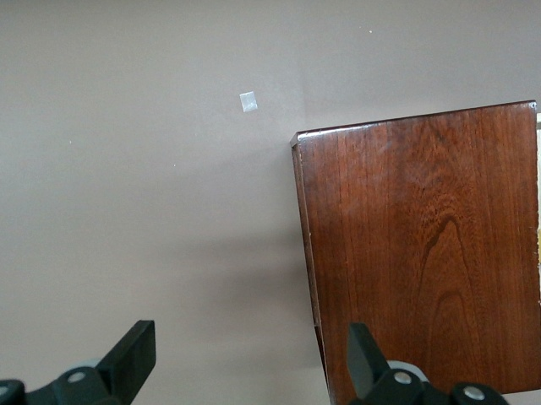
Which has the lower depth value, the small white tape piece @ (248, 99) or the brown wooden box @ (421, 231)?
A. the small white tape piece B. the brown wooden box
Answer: B. the brown wooden box
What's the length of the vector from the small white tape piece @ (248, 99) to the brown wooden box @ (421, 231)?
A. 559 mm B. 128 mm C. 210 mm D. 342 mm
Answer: D. 342 mm
